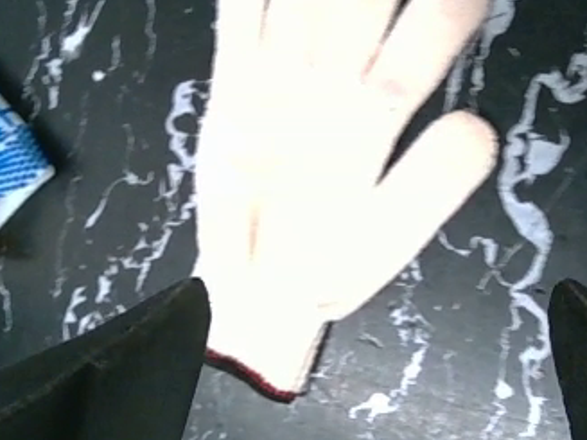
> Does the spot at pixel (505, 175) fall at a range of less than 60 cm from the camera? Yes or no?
yes
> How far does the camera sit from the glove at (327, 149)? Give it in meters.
0.311 m from the camera.
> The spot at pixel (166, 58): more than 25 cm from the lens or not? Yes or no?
yes
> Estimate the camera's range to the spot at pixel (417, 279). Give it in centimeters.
It's about 30.1 cm away.
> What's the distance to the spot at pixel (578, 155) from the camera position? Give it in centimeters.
Around 26.5 cm.
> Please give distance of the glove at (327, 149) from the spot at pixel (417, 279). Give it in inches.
roughly 2.7 in
